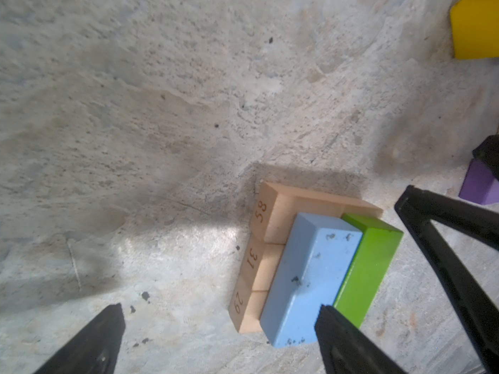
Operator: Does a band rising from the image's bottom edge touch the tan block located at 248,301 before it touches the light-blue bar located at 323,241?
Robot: Yes
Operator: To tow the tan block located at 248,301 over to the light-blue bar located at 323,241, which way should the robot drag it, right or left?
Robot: Right
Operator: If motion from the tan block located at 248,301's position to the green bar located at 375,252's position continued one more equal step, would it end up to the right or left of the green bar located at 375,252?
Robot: Right
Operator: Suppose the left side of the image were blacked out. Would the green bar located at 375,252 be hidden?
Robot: No
